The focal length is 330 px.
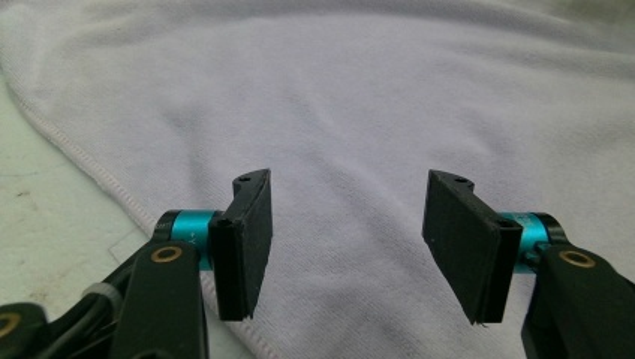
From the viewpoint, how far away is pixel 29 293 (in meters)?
0.124

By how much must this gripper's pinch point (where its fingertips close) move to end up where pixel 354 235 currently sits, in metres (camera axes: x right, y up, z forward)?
(0.007, -0.017, 0.031)

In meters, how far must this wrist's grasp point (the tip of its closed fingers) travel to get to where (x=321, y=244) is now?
0.036

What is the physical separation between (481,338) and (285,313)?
0.075 metres

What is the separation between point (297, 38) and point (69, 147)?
15.0 cm

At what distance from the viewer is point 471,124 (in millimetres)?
184

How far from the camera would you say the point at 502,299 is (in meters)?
0.072

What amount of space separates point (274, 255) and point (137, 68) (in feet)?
0.505

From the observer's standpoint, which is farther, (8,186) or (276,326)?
(8,186)

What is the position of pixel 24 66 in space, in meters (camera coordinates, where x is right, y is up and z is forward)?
(-0.180, 0.070, 0.199)

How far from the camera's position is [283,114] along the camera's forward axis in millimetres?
184

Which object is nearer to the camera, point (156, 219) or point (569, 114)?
point (156, 219)

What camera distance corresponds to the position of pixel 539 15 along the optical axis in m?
0.256

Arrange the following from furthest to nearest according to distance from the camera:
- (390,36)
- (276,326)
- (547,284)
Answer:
(390,36) → (276,326) → (547,284)

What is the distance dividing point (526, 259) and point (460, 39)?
0.667 feet

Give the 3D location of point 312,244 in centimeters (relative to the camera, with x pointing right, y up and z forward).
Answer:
(-0.2, -2.8, 14.2)

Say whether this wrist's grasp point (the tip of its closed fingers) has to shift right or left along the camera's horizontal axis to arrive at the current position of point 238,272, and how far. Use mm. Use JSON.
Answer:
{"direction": "left", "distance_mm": 27}

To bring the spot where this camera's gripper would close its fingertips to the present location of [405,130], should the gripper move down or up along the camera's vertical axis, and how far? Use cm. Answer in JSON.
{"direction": "up", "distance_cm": 3.4}

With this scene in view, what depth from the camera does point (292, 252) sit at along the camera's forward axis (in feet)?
0.457

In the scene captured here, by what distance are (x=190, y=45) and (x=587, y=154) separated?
0.250 meters

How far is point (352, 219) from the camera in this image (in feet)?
0.489

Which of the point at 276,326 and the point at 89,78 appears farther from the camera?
the point at 89,78

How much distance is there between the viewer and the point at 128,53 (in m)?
0.211

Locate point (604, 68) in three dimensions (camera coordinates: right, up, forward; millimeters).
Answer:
(196, 77, 221)

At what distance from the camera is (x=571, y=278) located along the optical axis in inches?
2.36

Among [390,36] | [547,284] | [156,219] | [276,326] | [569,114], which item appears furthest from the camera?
[390,36]

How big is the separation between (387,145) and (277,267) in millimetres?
84
